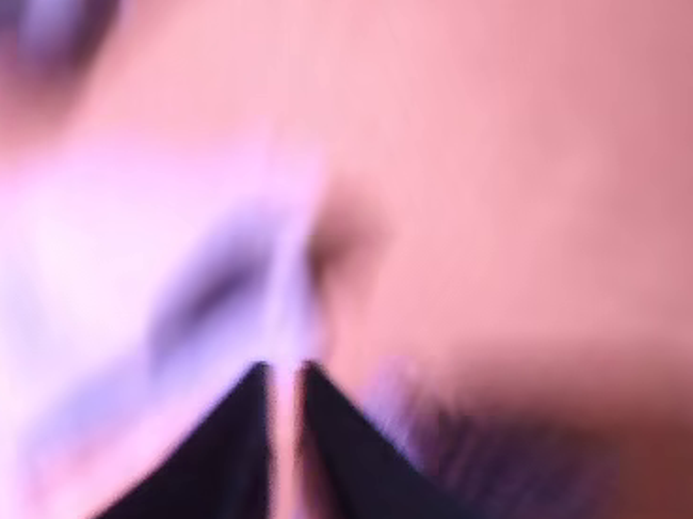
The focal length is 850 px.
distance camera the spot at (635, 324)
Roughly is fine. It's roughly 29cm from the lens.
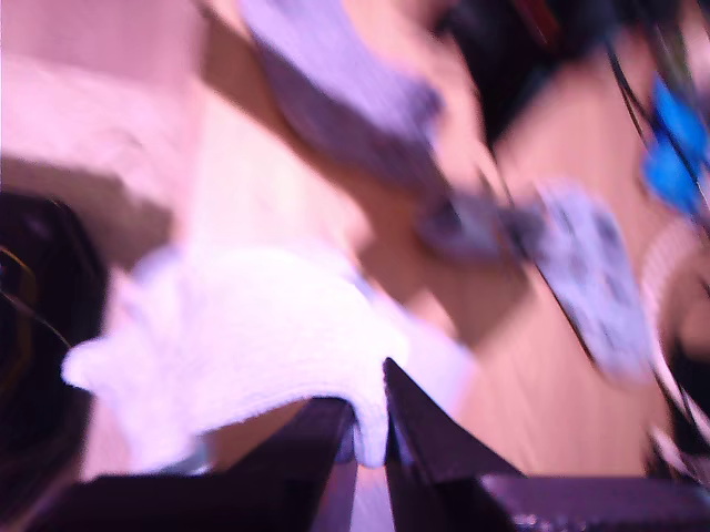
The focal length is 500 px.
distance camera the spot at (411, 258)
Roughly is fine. It's roughly 39cm from the lens.
